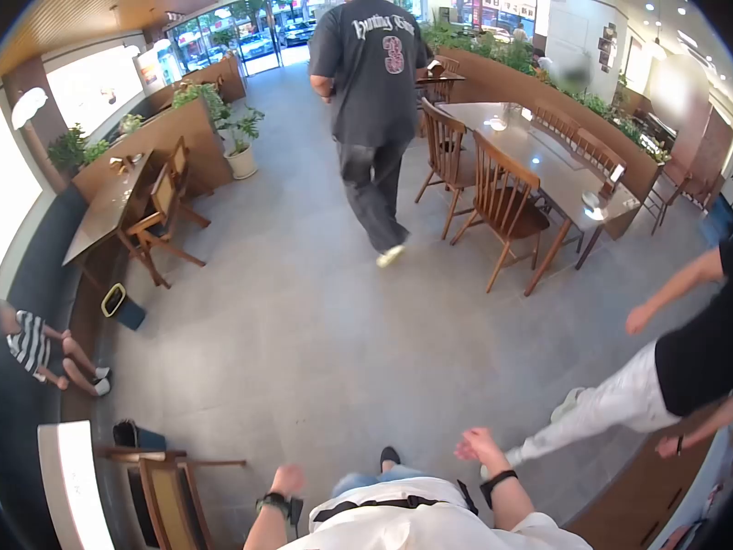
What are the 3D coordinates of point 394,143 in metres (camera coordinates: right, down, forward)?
(0.130, -0.608, 1.198)

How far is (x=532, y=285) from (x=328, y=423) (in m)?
1.368

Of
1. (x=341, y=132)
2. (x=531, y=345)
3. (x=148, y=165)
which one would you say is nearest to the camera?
(x=341, y=132)

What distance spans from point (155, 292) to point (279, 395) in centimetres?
128.1

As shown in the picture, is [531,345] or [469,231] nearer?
[531,345]

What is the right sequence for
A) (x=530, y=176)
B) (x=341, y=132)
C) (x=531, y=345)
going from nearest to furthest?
(x=530, y=176) < (x=341, y=132) < (x=531, y=345)

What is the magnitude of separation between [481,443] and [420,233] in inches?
56.59

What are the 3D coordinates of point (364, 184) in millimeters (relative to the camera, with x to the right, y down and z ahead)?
(-10, -465, 1403)

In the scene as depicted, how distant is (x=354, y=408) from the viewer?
123.4 cm

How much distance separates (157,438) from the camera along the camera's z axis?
1.057m

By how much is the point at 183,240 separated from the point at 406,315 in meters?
1.826

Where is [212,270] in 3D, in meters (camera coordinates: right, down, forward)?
(-1.064, -0.035, 1.737)

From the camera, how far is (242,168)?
2222 mm

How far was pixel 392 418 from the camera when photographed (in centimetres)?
120.8

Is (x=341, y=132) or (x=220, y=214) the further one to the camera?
(x=220, y=214)

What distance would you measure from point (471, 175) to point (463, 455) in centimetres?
191.0

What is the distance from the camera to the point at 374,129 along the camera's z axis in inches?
43.04

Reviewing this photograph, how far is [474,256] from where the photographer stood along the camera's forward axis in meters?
1.692

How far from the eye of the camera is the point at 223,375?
127.8cm

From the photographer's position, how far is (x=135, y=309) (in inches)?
60.01

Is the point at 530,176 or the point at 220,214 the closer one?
the point at 530,176

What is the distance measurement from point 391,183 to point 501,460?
1.405 meters

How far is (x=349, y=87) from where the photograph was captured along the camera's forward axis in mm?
933
